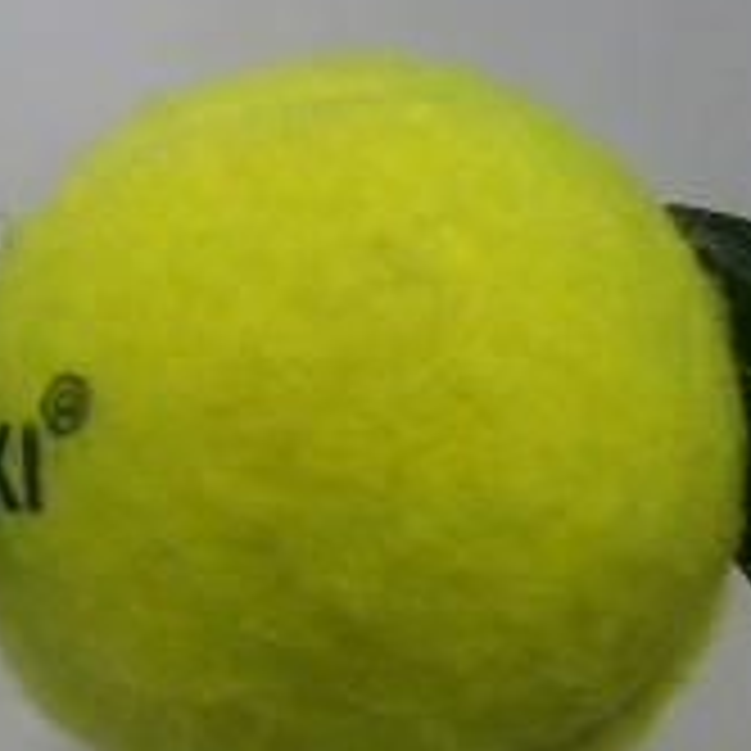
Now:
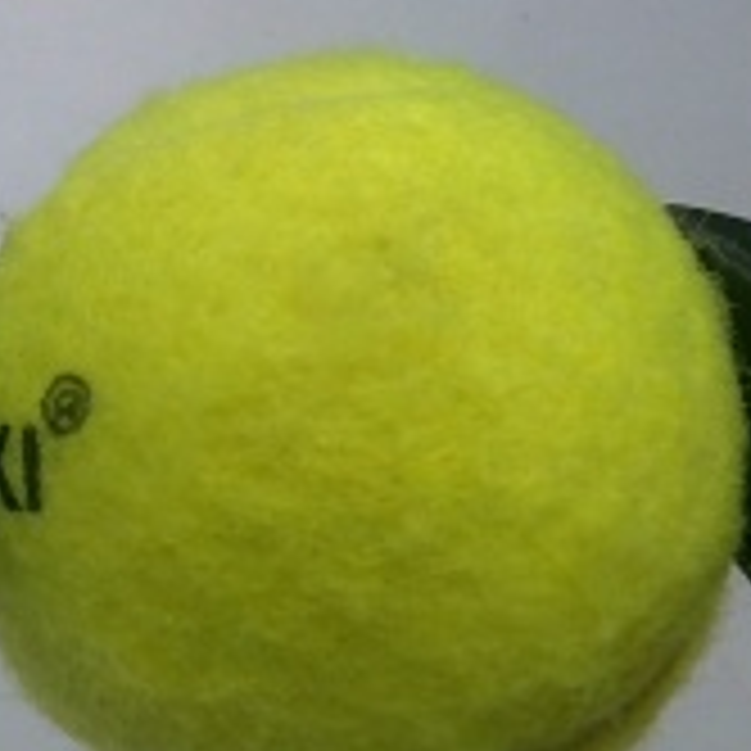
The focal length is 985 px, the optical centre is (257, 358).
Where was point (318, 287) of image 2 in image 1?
moved
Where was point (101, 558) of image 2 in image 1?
moved
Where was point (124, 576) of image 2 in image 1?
moved
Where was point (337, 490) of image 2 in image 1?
moved
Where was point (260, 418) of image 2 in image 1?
moved
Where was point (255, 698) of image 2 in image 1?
moved
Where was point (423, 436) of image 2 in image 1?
moved
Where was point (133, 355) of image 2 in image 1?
moved
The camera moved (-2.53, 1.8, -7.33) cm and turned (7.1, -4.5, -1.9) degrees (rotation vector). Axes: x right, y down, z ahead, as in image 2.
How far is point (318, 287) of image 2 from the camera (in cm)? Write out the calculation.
Same point in image 1: it moved, so can't triangulate
Estimated depth: about 7.1 cm
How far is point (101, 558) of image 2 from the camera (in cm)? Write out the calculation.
Same point in image 1: it moved, so can't triangulate
Estimated depth: about 7.6 cm
